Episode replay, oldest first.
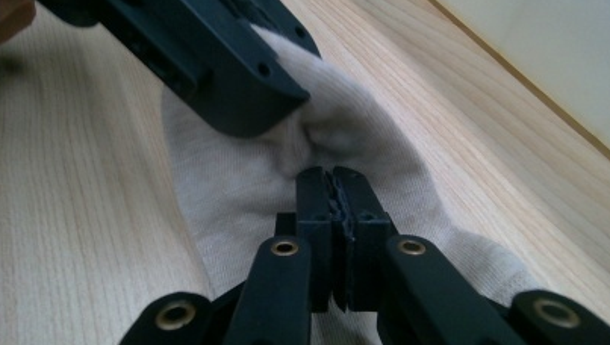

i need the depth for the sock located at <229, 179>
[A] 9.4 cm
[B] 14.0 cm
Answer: A
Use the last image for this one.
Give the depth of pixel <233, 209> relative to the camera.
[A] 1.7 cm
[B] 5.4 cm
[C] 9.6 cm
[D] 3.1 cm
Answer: C
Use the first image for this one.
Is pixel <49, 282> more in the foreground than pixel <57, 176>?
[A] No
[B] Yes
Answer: B
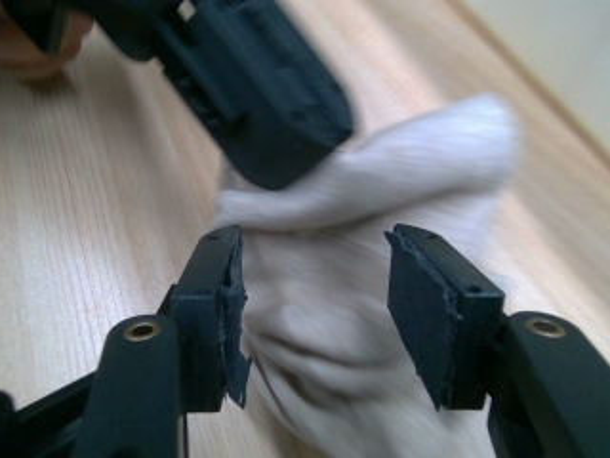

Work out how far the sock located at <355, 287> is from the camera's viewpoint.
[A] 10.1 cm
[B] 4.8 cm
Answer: A
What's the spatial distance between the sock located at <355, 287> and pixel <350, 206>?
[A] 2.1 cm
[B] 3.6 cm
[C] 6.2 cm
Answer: A
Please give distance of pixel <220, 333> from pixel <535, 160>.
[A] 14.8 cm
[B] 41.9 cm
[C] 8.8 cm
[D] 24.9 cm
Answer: A
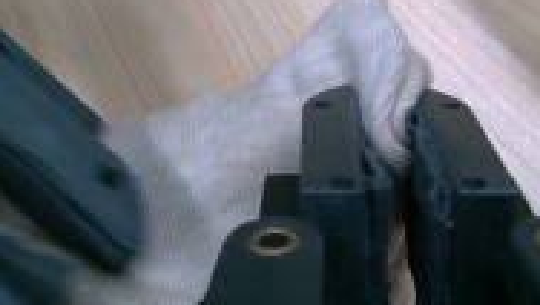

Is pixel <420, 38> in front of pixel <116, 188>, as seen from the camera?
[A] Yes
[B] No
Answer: B
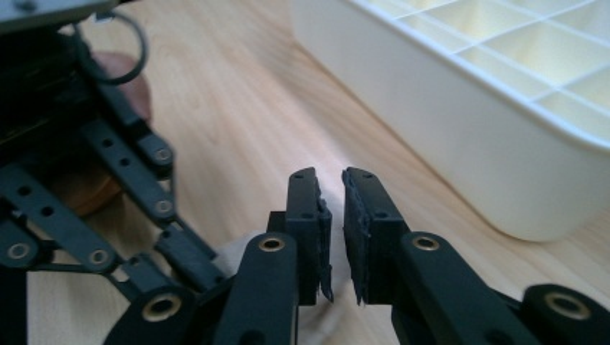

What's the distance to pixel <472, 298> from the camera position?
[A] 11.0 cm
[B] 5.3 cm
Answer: B
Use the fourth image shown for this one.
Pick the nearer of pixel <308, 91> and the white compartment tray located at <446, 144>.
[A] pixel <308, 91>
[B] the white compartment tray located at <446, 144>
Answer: B
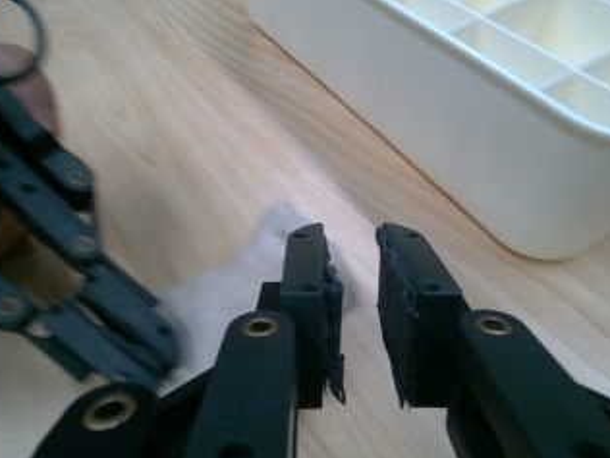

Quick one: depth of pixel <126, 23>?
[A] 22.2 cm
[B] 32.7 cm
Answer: B
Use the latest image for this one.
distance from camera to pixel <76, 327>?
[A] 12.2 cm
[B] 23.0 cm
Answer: A
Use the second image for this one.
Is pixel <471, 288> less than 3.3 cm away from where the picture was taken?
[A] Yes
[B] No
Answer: B
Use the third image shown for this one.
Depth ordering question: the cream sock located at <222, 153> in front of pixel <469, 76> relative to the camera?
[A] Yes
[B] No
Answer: A
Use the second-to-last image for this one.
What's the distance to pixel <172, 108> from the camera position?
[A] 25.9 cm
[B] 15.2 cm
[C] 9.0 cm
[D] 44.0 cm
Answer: A
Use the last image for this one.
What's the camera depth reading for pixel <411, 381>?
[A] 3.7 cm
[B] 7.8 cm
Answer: B
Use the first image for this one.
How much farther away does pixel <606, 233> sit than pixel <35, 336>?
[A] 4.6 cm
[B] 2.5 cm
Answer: B
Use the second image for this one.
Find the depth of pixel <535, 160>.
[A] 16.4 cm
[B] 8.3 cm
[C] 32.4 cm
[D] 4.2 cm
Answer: A
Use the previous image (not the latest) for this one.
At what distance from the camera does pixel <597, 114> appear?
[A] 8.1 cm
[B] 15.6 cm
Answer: B
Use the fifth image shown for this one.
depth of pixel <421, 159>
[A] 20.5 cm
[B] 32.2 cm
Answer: A
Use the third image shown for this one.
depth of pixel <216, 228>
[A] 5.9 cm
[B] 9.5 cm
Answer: B
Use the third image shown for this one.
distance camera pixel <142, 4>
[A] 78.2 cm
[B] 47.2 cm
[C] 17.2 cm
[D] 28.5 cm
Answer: C
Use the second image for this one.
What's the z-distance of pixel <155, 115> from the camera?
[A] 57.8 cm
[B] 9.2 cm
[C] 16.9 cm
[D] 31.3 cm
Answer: C
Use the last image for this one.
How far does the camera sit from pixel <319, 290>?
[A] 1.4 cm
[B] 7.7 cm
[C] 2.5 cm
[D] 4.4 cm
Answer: B
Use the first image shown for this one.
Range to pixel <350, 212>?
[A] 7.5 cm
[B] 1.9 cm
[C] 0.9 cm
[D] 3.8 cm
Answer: A
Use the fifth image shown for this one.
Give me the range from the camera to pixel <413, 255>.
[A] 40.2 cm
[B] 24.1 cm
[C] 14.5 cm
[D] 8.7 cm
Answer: D
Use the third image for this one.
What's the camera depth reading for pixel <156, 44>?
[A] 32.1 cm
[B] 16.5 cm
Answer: B
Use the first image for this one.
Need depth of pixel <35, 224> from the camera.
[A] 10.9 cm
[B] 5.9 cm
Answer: A
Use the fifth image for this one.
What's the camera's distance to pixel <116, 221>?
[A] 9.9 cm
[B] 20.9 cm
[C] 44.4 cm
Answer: B
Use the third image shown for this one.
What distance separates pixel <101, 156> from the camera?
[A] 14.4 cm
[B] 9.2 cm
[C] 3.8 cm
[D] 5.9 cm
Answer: B
